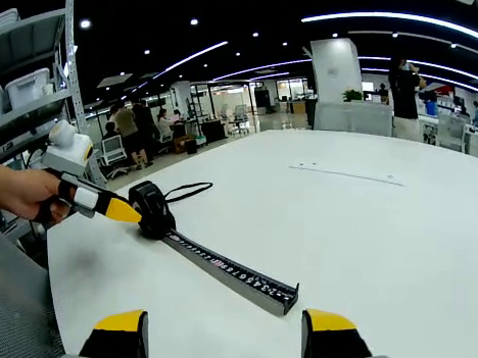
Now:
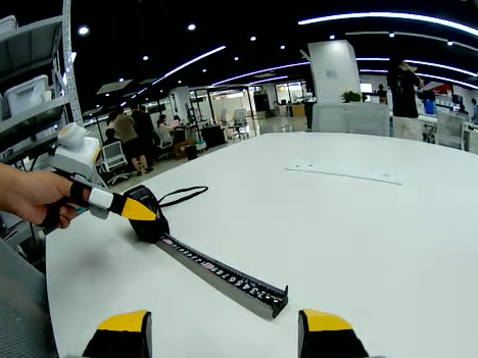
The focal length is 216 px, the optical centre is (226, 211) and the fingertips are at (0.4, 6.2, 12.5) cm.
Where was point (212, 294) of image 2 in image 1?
[222, 291]
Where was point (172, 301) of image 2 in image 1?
[178, 298]
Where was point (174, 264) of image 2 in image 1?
[182, 261]
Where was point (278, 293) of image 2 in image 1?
[289, 290]
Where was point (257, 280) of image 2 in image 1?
[268, 278]
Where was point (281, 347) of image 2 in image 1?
[286, 346]
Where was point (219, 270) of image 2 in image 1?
[229, 268]
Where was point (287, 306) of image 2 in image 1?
[297, 304]
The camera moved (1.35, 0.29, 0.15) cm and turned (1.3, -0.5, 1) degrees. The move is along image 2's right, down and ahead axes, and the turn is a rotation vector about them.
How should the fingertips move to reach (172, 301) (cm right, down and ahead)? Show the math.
Same point in image 1: (178, 298)
Lens distortion: too large to triangulate
Depth: about 21.4 cm
Right of the camera: about -5.8 cm
Down from the camera: about 9.7 cm
From the fingertips = (right, down, depth) - fingertips = (-5.8, 9.7, 21.4) - (0.4, 6.2, 12.5) = (-6.2, 3.5, 8.9) cm
Between the fingers? no
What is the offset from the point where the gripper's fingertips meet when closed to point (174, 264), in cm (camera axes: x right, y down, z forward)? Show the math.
Same point in image 1: (182, 261)
Lens distortion: too large to triangulate
Depth: about 27.3 cm
Right of the camera: about -6.9 cm
Down from the camera: about 7.0 cm
From the fingertips = (right, down, depth) - fingertips = (-6.9, 7.0, 27.3) - (0.4, 6.2, 12.5) = (-7.3, 0.8, 14.8) cm
Between the fingers? no
